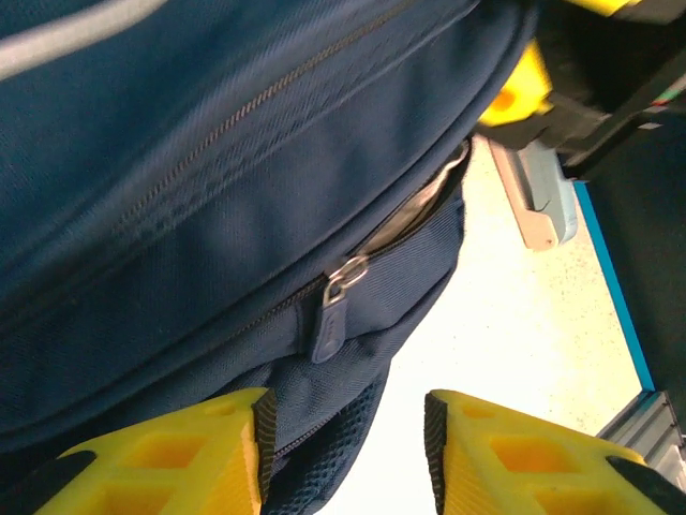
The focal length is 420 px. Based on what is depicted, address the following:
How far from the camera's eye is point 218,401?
81mm

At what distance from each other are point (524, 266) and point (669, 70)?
36.6cm

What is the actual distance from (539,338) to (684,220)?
30.7 cm

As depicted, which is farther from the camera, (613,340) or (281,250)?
(613,340)

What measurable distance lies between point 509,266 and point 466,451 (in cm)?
40.4

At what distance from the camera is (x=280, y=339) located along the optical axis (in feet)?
0.439

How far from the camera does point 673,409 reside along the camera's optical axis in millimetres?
582

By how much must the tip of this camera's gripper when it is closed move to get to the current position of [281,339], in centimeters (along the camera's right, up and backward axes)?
(-2.1, 0.8, -4.1)

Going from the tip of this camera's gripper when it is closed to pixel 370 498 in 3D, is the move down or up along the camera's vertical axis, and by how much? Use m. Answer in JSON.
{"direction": "down", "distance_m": 0.123}

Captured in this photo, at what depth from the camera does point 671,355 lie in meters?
0.578

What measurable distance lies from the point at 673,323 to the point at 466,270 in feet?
1.297

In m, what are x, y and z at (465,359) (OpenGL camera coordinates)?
(0.106, -0.088, -0.358)

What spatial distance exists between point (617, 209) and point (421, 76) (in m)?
0.627

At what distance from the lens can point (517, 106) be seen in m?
0.129

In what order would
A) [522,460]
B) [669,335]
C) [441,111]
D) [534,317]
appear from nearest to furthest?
[522,460]
[441,111]
[534,317]
[669,335]

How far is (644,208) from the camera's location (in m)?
0.583

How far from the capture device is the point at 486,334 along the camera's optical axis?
383 mm

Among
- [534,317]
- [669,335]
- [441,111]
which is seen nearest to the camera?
[441,111]

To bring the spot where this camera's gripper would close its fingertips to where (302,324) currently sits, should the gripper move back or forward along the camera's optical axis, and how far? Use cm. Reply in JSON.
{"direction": "forward", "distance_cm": 4.2}

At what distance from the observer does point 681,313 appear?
565mm

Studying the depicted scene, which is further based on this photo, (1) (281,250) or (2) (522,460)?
(1) (281,250)

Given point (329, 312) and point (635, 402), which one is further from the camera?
point (635, 402)

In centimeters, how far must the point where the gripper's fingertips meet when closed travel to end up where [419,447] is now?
24.2

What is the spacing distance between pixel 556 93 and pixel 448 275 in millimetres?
78

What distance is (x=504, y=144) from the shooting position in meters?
0.144

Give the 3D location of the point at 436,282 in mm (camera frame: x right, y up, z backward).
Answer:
(38, -10, -168)

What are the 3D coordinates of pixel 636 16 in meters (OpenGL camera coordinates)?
(0.072, 0.059, -0.102)
